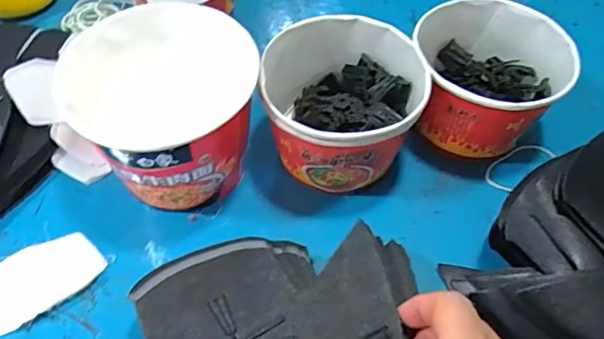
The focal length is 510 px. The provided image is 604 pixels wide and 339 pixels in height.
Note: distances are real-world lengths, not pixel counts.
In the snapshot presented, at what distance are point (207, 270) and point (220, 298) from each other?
0.070 ft

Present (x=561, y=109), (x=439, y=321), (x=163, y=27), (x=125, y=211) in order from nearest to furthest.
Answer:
(x=439, y=321) → (x=163, y=27) → (x=125, y=211) → (x=561, y=109)

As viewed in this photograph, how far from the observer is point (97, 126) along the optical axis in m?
0.305

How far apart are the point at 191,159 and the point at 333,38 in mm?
155

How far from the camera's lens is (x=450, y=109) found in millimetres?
378

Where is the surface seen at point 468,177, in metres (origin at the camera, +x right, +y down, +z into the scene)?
(0.137, 0.006, 0.419)

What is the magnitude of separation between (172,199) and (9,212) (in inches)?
5.28

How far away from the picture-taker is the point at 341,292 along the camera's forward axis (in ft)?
1.032

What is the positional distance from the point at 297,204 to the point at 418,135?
12.3 centimetres

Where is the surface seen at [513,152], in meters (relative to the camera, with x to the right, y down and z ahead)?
(0.176, -0.014, 0.425)

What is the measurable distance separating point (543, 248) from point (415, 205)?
0.111m

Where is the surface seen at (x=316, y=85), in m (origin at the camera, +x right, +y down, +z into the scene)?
(0.012, -0.071, 0.429)

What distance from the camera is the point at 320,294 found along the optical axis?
314 millimetres

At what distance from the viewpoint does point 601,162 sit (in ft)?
1.029

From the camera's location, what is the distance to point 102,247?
0.376 m

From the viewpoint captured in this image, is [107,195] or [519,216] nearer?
[519,216]

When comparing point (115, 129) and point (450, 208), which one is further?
point (450, 208)

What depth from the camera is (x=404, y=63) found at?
15.20 inches

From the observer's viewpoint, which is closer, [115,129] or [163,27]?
[115,129]

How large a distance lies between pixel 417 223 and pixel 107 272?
23.3 cm

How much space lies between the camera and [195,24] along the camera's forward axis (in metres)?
0.360

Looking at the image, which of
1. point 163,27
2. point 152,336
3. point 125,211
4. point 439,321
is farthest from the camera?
point 125,211

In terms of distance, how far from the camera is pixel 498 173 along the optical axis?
41.6cm
